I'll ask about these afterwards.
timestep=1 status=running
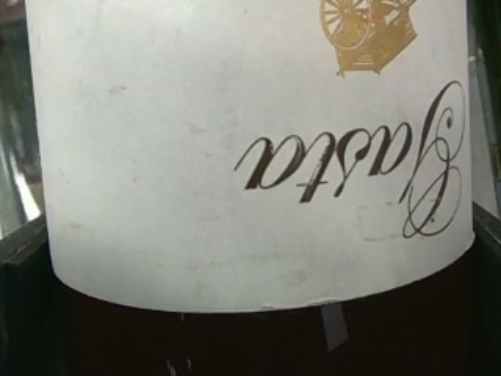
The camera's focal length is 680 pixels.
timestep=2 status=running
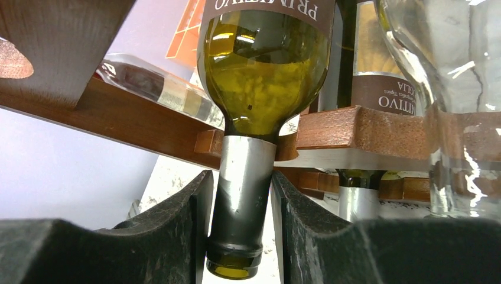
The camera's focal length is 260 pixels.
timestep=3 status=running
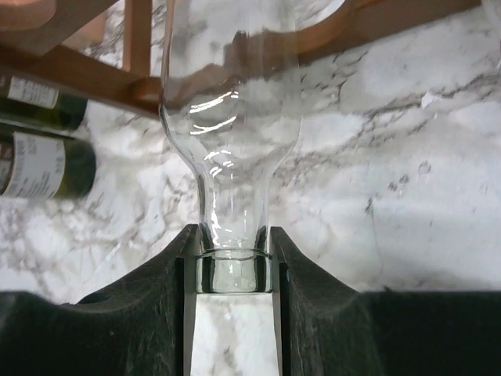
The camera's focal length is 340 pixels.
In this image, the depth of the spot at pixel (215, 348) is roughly 25.4 centimeters.
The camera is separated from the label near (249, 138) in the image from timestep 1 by 9.7 centimeters.
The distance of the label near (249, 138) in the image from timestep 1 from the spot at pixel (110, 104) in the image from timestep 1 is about 2.1 centimeters.
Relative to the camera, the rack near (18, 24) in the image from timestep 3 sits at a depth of 18.5 centimeters.
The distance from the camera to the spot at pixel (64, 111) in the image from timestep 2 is 12.8 centimeters.
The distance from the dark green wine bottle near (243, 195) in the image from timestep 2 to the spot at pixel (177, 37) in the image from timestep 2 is 55.9 centimeters.
